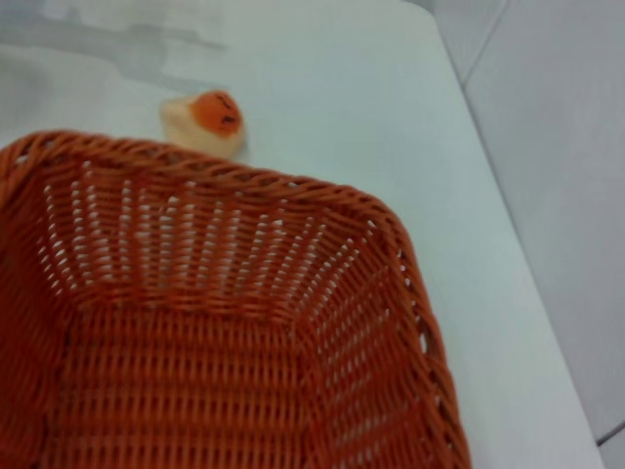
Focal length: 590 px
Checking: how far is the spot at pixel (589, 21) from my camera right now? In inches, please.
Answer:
about 17 in
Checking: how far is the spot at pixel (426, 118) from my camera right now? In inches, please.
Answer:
about 23 in
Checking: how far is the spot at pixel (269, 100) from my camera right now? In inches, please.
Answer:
about 21 in
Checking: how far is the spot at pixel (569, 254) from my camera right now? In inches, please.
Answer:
about 17 in
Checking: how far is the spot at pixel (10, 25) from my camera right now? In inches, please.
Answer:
about 20 in
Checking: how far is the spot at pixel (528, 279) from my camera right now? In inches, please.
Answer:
about 18 in
